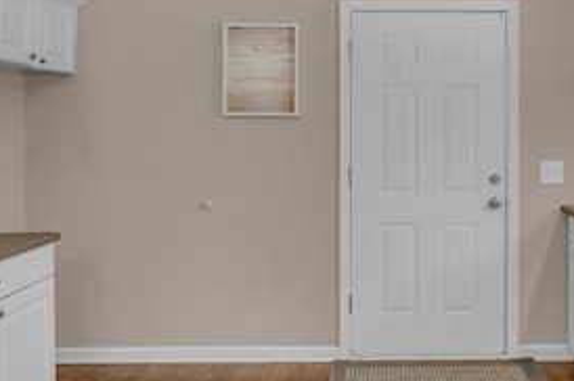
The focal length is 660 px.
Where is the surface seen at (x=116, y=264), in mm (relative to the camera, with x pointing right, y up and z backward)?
(-937, -410, -4018)

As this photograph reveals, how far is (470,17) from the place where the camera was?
361 centimetres

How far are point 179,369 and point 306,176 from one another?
1.28 metres

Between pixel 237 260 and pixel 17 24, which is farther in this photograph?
pixel 237 260

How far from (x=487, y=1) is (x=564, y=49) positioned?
53cm

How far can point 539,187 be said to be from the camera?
3.66 meters

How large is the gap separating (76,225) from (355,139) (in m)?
1.66

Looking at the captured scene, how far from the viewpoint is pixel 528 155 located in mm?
3650

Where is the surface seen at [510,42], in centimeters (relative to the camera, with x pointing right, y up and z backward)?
(128, 85, -359)

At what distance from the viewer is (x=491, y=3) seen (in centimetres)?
358

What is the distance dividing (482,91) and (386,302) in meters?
1.34

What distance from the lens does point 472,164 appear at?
368 centimetres

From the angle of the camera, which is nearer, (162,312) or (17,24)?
(17,24)

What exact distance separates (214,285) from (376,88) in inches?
57.4

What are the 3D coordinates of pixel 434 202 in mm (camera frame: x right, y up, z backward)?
(859, -66, -3734)

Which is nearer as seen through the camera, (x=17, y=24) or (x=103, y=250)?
(x=17, y=24)

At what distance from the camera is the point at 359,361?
3.83 m

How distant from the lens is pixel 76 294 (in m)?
4.07

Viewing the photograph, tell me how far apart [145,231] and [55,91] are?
3.09 feet

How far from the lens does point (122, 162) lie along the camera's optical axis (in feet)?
13.0

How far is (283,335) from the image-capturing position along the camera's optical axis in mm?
3926
